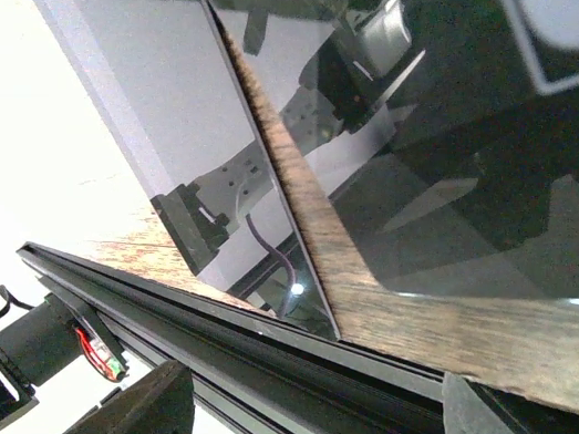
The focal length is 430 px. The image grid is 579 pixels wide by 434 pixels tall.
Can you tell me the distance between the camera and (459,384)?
0.07m

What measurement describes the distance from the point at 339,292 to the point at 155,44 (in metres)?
0.05

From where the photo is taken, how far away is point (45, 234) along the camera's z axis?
29.6 centimetres

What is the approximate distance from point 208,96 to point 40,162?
141mm

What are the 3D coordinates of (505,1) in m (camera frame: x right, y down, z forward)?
(0.015, -0.015, 0.030)

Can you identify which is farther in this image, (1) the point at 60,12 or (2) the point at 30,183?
(2) the point at 30,183

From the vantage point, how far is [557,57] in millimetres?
29

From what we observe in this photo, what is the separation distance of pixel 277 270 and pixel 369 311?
0.071ft

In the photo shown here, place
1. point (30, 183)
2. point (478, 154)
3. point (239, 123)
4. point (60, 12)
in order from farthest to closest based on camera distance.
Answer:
point (30, 183), point (60, 12), point (239, 123), point (478, 154)

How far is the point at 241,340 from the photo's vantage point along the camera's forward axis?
17.6 centimetres

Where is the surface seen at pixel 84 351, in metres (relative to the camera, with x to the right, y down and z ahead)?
(-0.183, 0.121, 0.390)

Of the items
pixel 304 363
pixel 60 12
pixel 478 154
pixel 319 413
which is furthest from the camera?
pixel 304 363

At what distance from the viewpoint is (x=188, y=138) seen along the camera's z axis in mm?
77

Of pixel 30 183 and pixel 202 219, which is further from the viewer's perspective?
pixel 30 183

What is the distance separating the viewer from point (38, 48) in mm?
104

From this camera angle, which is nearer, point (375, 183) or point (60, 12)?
point (375, 183)

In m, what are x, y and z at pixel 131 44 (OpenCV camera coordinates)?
(-0.026, -0.028, 0.073)

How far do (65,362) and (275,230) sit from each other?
1.347 feet

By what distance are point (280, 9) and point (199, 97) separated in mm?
26

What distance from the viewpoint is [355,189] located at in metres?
0.05

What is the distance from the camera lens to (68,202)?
0.18 meters

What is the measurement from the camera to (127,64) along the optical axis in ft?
0.25

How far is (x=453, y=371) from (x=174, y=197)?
68 mm
